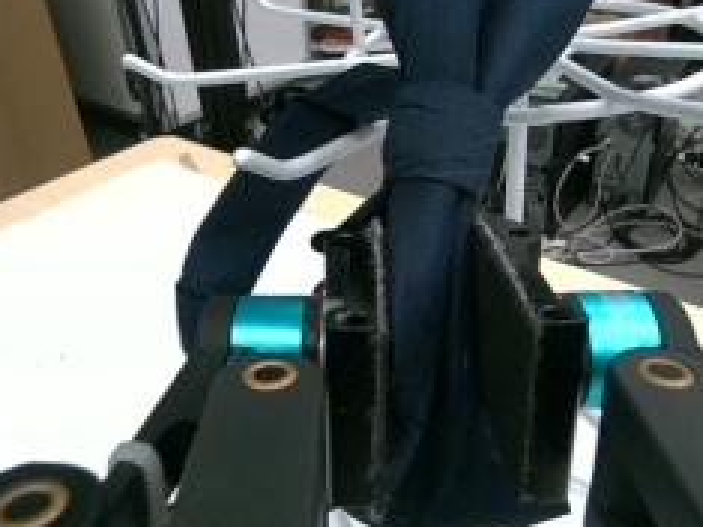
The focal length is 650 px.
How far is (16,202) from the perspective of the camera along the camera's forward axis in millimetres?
594

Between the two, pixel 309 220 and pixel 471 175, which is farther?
pixel 309 220

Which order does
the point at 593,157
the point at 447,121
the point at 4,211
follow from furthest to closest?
the point at 593,157 → the point at 4,211 → the point at 447,121

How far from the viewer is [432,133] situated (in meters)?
0.098

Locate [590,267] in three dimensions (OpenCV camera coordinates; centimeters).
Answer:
(57.6, 1.1, 155.8)

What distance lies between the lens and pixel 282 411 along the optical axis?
0.063 m

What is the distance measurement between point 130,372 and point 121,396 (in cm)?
1.8

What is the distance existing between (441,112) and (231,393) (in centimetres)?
5.5

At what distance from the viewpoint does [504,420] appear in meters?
0.089

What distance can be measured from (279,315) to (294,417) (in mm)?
26

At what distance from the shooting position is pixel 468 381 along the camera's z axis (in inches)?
3.97

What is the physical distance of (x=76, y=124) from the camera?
6.551ft

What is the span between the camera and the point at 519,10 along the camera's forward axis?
10.3 centimetres

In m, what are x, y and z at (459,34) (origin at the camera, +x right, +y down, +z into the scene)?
(0.016, -0.035, 0.098)

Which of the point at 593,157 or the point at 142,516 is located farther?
the point at 593,157

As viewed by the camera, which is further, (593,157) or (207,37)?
(593,157)

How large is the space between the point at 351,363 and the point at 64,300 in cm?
41.5

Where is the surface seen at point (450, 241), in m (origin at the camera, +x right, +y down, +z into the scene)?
(0.015, -0.003, 0.099)

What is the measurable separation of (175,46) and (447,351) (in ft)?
5.426

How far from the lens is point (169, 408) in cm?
7.4

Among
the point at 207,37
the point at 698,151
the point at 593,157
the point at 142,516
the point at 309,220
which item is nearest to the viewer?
the point at 142,516

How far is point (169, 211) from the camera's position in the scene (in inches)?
21.29

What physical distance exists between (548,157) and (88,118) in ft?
5.697
